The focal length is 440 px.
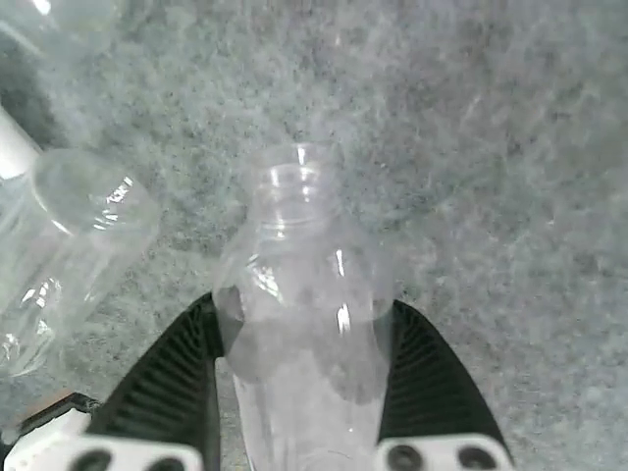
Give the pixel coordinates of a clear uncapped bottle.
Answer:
(299, 293)

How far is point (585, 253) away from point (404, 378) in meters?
0.127

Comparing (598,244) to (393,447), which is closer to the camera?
(393,447)

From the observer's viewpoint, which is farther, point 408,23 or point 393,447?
point 408,23

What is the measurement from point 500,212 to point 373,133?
61mm

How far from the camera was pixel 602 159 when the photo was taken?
6.60 inches

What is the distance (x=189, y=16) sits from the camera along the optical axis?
0.483 feet

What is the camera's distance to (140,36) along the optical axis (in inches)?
5.89

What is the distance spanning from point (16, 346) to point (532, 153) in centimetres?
23.8

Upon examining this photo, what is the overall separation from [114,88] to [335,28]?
80 mm

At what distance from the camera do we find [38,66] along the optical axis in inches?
6.05

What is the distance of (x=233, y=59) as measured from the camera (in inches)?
6.02

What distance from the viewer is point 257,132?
16.3cm

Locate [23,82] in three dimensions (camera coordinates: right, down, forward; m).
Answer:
(-0.106, -0.054, 0.156)

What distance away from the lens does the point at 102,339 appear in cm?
20.4

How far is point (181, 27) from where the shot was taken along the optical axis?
0.488 ft

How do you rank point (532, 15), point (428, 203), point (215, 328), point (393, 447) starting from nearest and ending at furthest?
point (393, 447)
point (215, 328)
point (532, 15)
point (428, 203)

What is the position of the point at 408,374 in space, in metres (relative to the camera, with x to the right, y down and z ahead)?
(0.019, 0.031, 0.100)
